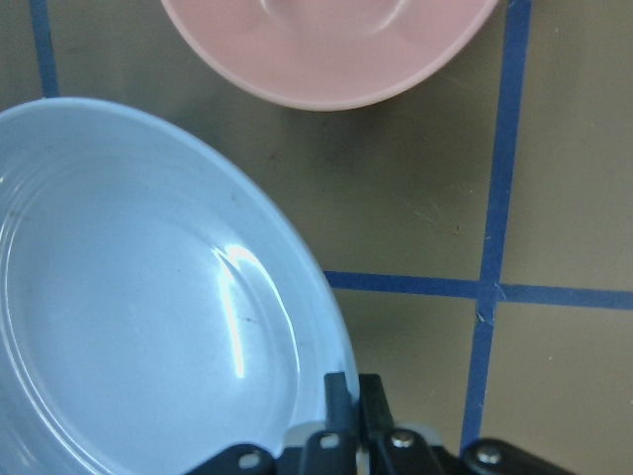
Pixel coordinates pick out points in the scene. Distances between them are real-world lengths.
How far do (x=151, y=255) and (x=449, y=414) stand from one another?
186 mm

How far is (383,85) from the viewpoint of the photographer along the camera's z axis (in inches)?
6.77

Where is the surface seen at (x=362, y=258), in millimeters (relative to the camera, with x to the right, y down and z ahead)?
(22, 13, 246)

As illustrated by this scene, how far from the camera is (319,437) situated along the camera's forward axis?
11.4 cm

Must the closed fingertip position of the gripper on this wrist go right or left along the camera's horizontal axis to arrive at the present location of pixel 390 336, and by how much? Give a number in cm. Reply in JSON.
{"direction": "right", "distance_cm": 2.7}

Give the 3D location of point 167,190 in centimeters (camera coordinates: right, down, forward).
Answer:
(-6.4, -1.8, 18.8)

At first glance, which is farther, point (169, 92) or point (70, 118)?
point (169, 92)

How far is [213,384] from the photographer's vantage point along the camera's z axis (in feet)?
0.692

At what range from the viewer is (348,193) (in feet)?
0.780

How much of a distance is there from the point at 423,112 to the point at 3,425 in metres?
0.248

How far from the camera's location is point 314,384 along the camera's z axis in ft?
0.628

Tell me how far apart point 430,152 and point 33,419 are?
231 mm

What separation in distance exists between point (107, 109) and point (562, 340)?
239 millimetres

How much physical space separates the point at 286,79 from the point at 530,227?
0.138 metres

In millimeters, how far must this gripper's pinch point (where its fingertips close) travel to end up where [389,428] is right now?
40

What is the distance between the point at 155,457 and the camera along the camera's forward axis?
0.215m

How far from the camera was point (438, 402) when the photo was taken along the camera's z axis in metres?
0.262

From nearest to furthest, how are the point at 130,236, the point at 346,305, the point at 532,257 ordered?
the point at 130,236 → the point at 532,257 → the point at 346,305

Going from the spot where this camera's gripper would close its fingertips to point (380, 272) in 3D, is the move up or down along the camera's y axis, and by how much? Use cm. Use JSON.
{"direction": "up", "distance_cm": 3.9}

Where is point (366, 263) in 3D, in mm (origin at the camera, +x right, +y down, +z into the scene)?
(24, 16, 247)

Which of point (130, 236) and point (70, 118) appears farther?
point (130, 236)

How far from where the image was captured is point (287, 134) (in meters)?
0.235

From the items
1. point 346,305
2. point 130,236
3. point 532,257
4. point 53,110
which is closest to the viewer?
point 53,110

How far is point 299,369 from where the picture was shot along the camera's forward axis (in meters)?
0.195

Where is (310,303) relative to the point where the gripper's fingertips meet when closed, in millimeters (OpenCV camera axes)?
(-16, -32, 24)

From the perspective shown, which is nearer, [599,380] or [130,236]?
[130,236]

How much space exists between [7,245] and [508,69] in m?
0.241
